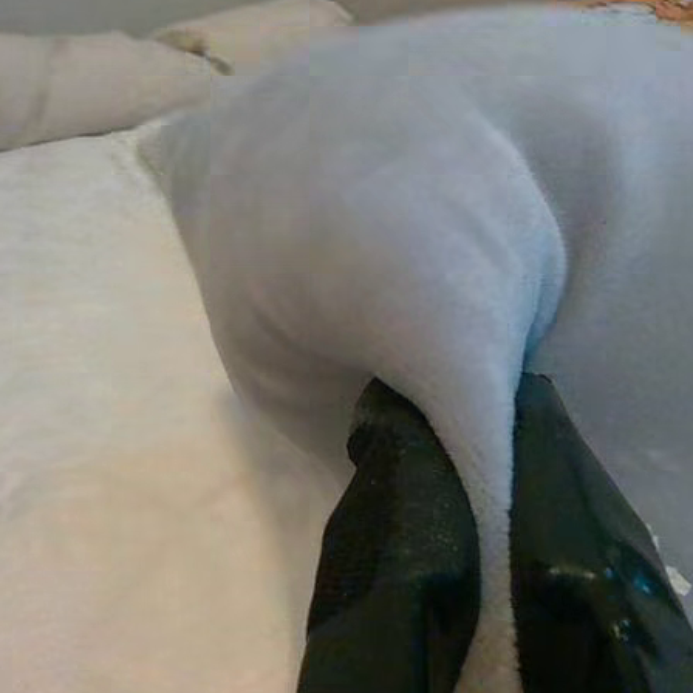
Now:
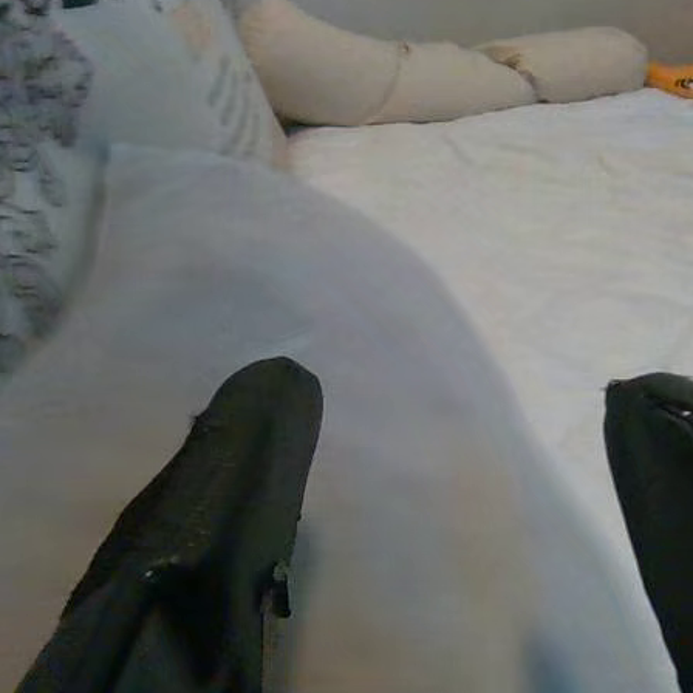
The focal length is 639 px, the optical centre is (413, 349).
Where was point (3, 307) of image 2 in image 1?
out of view
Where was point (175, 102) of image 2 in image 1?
out of view
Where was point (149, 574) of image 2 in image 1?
on the gripper
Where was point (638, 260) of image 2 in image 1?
hidden
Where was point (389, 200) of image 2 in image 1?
[11, 259]
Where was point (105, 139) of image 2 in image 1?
out of view
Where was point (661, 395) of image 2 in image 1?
on the gripper
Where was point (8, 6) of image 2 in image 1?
out of view
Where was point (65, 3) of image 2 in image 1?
out of view
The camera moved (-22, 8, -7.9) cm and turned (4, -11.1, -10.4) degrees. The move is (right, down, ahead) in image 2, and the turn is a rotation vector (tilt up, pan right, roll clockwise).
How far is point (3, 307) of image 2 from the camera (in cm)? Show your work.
Match in image 1: out of view, so can't triangulate
Depth by eye ≈ 21.1 cm
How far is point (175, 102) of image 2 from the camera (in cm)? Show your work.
Match in image 1: out of view, so can't triangulate
Depth by eye ≈ 44.1 cm
